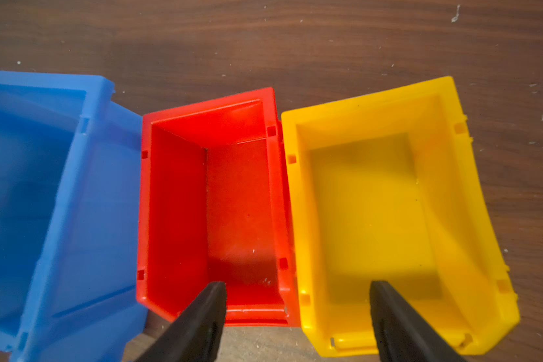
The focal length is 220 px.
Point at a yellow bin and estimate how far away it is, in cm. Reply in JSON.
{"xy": [390, 212], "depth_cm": 21.4}
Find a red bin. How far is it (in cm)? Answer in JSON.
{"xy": [216, 227], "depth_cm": 24.5}
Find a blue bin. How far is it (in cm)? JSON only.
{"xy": [53, 142], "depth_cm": 24.9}
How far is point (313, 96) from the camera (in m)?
0.256
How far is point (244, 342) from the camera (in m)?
0.218
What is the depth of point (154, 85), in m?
0.301
